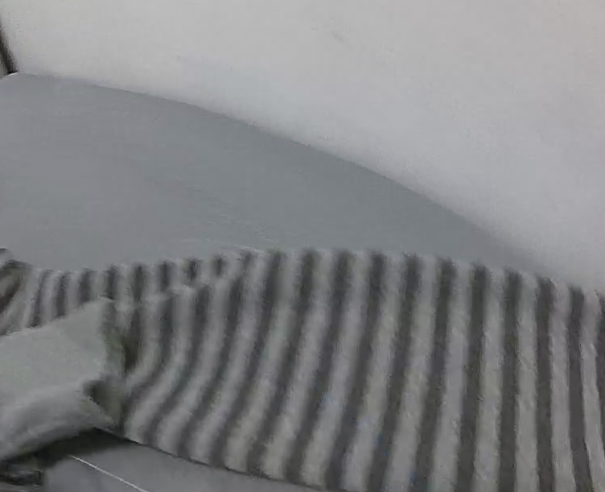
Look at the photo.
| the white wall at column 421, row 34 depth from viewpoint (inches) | 12.0 |
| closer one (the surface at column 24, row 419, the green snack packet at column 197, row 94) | Not in the image |
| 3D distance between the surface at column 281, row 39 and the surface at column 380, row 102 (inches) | 4.1 |
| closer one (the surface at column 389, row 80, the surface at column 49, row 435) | surface at column 49, row 435 |
